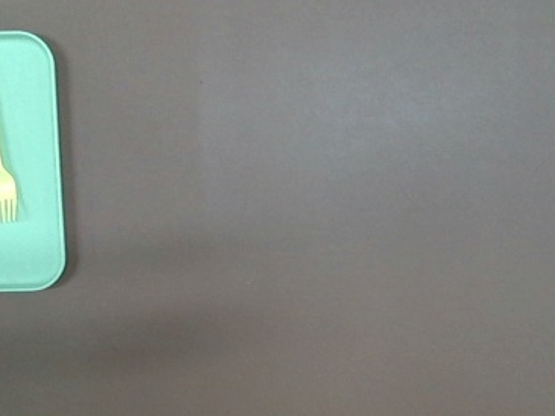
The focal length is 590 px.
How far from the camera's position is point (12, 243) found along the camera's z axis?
61.7cm

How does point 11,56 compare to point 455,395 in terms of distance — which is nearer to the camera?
point 11,56

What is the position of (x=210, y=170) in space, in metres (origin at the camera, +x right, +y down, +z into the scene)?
(-0.070, -0.039, 0.618)

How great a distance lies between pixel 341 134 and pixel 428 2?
16.3cm

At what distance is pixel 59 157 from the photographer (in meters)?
0.612

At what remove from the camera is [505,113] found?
2.031ft

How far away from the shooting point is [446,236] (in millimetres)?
628

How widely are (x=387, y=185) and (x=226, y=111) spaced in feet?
0.611

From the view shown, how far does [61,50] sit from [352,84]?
0.302 meters

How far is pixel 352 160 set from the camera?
0.620m

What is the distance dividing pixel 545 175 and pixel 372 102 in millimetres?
203

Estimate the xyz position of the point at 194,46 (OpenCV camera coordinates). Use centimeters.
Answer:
(-8.5, -16.6, 60.8)

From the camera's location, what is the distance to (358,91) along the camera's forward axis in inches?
24.20

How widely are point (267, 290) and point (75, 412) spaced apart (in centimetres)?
24.9

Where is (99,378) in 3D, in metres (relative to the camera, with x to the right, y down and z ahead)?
(-0.193, 0.185, 0.633)

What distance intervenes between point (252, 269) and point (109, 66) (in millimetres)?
257

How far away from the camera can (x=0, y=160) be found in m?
0.610

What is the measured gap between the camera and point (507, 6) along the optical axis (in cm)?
61.0

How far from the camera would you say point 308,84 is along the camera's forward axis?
0.613 m
